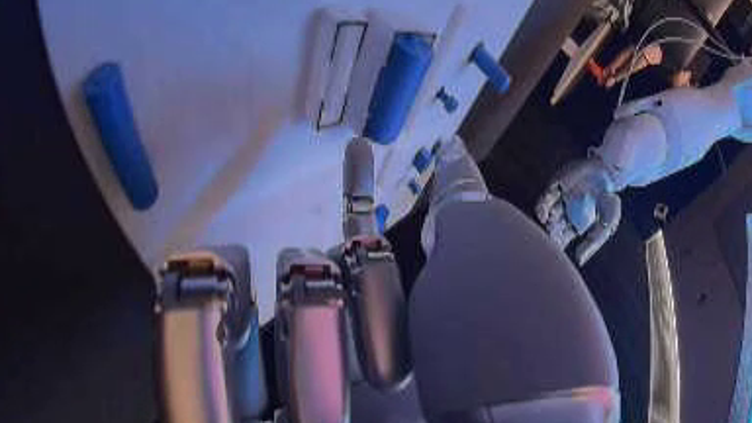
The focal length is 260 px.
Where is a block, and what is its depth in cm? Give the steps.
Pixel: (400, 83)
Opposite edges: (379, 80), (415, 94)
Size in pixels = √((415 − 379)² + (94 − 80)²) = 39 px
Real size ≈ 2.3 cm
Distance = focal length × real size ÷ size in pixels = 260 × 2.3 ÷ 39 = 15.3 cm
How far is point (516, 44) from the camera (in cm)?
32.3
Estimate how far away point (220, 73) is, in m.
0.089
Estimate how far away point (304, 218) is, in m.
0.225
